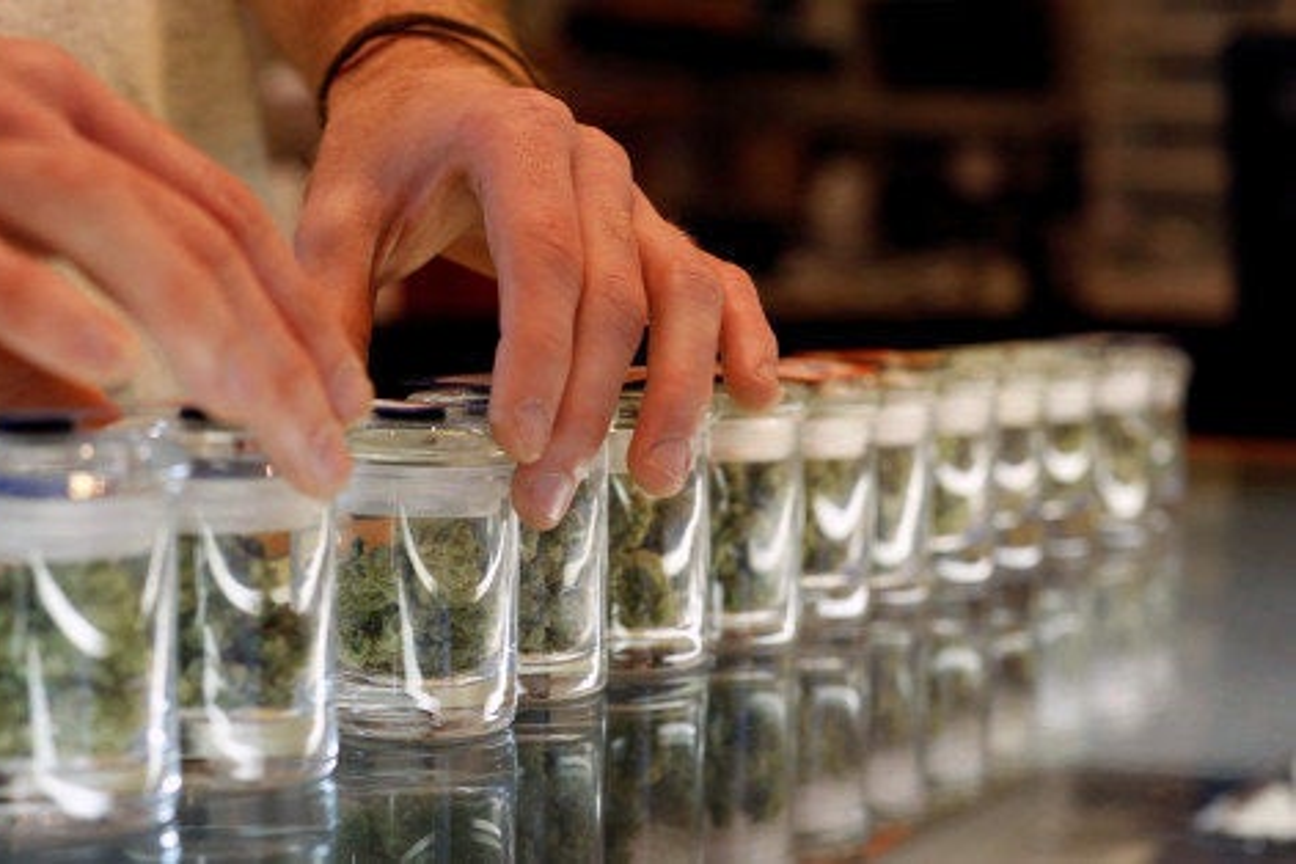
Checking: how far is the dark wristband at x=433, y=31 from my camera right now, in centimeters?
102.3cm

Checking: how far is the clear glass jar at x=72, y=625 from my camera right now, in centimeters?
68.0cm

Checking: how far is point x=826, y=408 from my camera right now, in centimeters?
98.6cm

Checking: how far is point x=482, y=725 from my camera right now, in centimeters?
79.9cm

